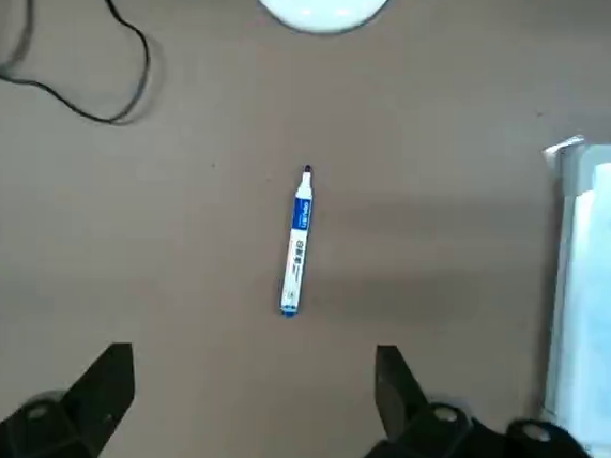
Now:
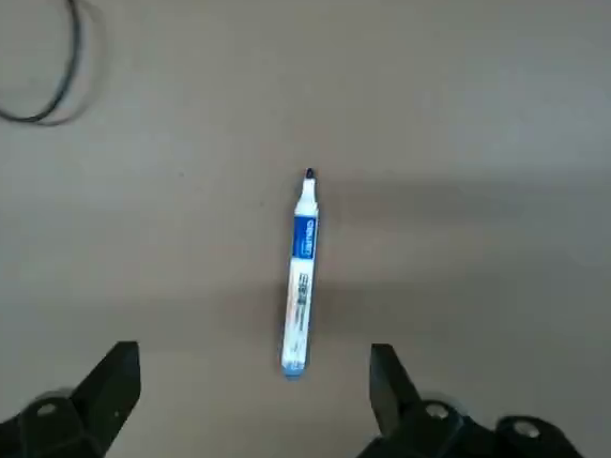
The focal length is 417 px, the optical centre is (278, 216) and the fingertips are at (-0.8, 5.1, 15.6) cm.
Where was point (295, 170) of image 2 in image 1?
[297, 166]
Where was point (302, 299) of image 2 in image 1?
[298, 258]
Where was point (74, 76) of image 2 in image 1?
[143, 89]
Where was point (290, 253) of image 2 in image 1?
[290, 225]
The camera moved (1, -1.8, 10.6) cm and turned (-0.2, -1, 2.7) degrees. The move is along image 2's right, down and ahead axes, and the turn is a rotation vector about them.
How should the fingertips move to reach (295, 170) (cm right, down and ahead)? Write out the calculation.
In image 1: (297, 166)
Lens distortion: small
With the camera's turn undone = (297, 166) rotated by (0.2, 1, -2.7) degrees = (302, 163)
Shift in x = 302 - 295 = 7 px, too small to triangulate
Depth ≈ 27.2 cm
Right of the camera = (x - centre x) · depth / focal length = (295 - 278) · 27.2 / 417 = 1.1 cm
Down from the camera = (y - centre y) · depth / focal length = (170 - 216) · 27.2 / 417 = -3.0 cm
From the fingertips = (right, down, depth) - fingertips = (1.1, -3.0, 27.2) - (-0.8, 5.1, 15.6) = (1.9, -8.1, 11.6) cm
Is that point where the fingertips would close? no
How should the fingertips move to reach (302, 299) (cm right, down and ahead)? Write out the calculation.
In image 1: (298, 258)
Lens distortion: small
With the camera's turn undone = (298, 258) rotated by (0.2, 1, -2.7) degrees = (307, 255)
Shift in y = 255 - 299 = -44 px
Pixels from centre = 255 - 216 = 39 px
Depth = (focal length · move down - pixels from centre · move ahead) / shift = (417 · (-1.8) - 39 · 10.6) / (-44) = (-750.6 - 413.4) / (-44) = -1164 / (-44) = 26.5 cm
Right of the camera = (x - centre x) · depth / focal length = (302 - 278) · 26.5 / 417 = 1.5 cm
Down from the camera = (y - centre y) · depth / focal length = (299 - 216) · 26.5 / 417 = 5.3 cm
From the fingertips = (right, down, depth) - fingertips = (1.5, 5.3, 26.5) - (-0.8, 5.1, 15.6) = (2.3, 0.2, 10.9) cm
Is that point where the fingertips would close? no
